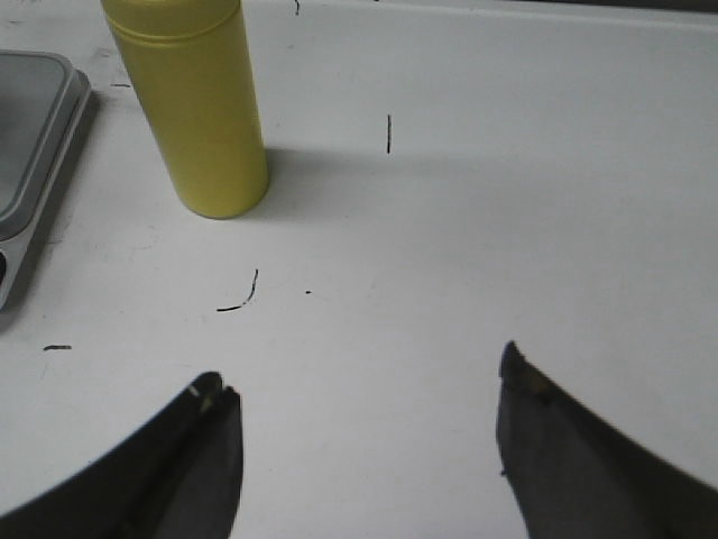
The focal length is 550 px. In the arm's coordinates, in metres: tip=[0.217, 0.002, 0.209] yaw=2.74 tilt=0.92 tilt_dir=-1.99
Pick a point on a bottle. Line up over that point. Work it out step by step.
Bottle: at (193, 94)
Going straight down, the gripper lands at: (363, 524)
Offset right in the image ≈ -0.081 m
Offset up in the image ≈ 0.180 m
Image right, in the arm's axes = (cos(yaw), sin(yaw)) = (cos(2.74), sin(2.74)) = (-0.920, 0.391)
Image up, in the arm's axes = (-sin(yaw), cos(yaw)) = (-0.391, -0.920)
Move = offset right × image right + offset up × image up = -0.081 × (-0.920, 0.391) + 0.180 × (-0.391, -0.920) = (0.004, -0.197) m
Goal = tip + move = (0.217, 0.002) + (0.004, -0.197) = (0.221, -0.195) m
Distance to move = √(0.004² + (-0.197)²) = 0.197 m
Lined up to begin with (within 0.02 m)? 0.197 ≥ 0.02, so no
